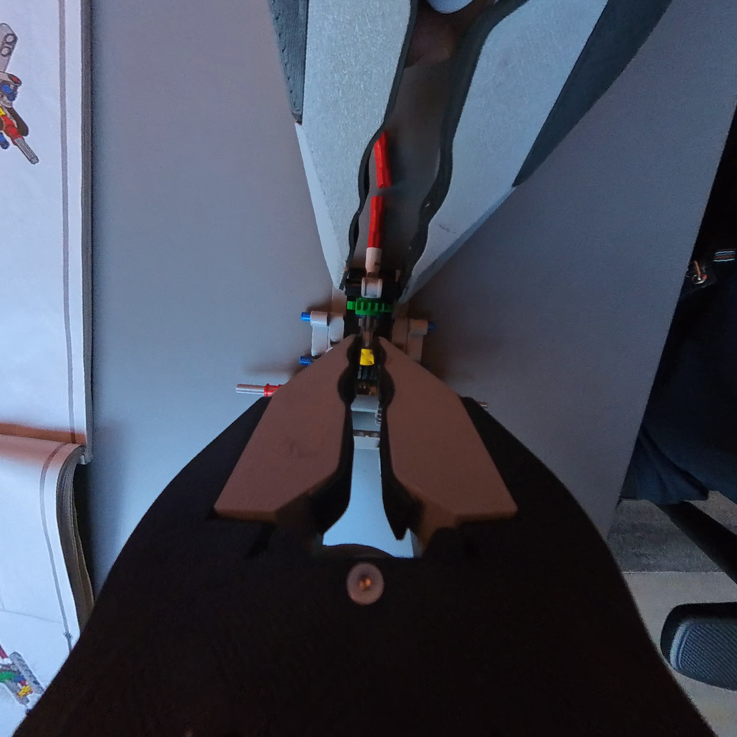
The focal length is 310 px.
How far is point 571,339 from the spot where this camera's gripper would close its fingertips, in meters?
0.125

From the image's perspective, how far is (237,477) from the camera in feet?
0.234

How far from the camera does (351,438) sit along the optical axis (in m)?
0.082

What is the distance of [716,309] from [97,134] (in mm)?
378

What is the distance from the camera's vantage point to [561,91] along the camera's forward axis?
0.273 ft

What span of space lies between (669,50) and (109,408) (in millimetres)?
344

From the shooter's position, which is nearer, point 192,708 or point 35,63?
point 192,708

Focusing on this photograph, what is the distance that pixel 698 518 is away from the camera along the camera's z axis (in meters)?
0.429

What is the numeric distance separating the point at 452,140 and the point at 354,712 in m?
0.126

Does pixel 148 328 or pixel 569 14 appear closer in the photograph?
pixel 569 14

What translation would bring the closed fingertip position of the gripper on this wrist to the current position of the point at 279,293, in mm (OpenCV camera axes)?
(-48, -25, 14)

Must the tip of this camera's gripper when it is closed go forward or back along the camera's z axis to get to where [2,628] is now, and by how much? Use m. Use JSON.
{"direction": "forward", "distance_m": 0.038}

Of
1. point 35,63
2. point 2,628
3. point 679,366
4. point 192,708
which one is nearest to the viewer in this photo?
point 192,708

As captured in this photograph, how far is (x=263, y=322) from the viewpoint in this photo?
0.169 m

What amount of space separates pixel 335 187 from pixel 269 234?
0.222 ft

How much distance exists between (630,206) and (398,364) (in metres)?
0.167

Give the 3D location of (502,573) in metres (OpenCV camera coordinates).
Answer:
(0.022, 0.034, 0.051)

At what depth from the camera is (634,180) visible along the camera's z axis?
16.5 centimetres

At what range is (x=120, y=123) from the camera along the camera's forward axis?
0.473 ft

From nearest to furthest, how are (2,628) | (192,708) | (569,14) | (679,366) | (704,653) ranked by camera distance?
(192,708) < (569,14) < (2,628) < (679,366) < (704,653)

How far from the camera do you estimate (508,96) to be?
0.277ft

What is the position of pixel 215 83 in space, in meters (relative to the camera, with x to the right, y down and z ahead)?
(-0.071, -0.132, 0.143)

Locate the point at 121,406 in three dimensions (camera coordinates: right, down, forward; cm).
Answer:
(-13.9, 2.1, 17.4)

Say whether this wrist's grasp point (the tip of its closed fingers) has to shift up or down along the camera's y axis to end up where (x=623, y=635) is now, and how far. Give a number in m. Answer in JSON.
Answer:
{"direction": "down", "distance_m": 0.056}

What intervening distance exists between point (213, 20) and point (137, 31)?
1.33 inches

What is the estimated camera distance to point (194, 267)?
6.31 inches

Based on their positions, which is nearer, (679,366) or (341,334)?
(341,334)
